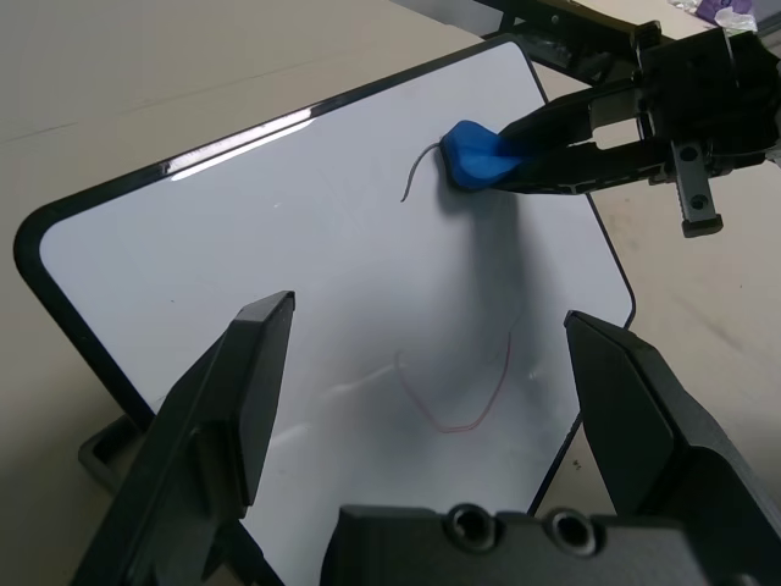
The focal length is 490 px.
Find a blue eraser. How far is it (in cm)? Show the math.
Position in the image: (481, 158)
Endpoints: (452, 130), (498, 181)
Size in pixels = sqrt((498 - 452)^2 + (181 - 130)^2) = 69 px
Physical size: about 3.1 cm
Distance = focal length * physical size / size in pixels = 490 * 3.1 / 69 = 22.0 cm
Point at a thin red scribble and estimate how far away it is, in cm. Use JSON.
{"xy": [421, 405], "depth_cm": 18.6}
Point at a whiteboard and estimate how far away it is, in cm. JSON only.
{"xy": [435, 298], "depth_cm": 19.6}
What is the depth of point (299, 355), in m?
0.15
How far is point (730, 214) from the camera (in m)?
0.40
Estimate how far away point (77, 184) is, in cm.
28.4
